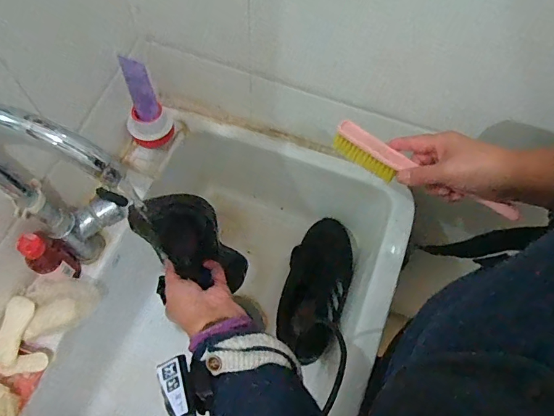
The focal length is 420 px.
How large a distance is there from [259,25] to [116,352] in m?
0.559

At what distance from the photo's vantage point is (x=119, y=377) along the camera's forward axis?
2.249 ft

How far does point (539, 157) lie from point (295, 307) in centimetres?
39.5

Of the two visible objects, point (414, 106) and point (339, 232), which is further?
point (339, 232)

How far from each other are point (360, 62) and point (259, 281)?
407 millimetres

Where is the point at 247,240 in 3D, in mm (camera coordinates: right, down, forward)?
(-58, 63, 804)

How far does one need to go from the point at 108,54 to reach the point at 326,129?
1.117 feet

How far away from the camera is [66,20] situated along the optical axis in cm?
57.1

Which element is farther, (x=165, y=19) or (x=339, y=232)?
(x=339, y=232)

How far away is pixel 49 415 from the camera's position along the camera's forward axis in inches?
23.75

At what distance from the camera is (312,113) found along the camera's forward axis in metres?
0.641

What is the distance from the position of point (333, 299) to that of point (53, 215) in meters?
0.436

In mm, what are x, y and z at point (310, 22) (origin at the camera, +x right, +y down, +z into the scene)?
(40, -225, 525)

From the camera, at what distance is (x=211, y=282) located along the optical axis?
524 millimetres

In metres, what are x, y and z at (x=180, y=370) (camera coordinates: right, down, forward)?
(-0.091, 0.153, 0.387)

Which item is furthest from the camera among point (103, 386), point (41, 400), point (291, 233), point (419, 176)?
point (291, 233)

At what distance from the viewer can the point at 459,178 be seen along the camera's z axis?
1.500 feet

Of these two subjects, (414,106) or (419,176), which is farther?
(414,106)

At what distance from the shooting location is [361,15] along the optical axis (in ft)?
1.634

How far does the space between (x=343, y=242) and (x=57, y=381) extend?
52.3 cm

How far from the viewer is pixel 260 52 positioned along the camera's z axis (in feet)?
1.899

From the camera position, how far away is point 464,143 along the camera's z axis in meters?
0.472

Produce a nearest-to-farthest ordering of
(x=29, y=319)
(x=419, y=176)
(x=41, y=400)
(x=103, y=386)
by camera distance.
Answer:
1. (x=419, y=176)
2. (x=29, y=319)
3. (x=41, y=400)
4. (x=103, y=386)
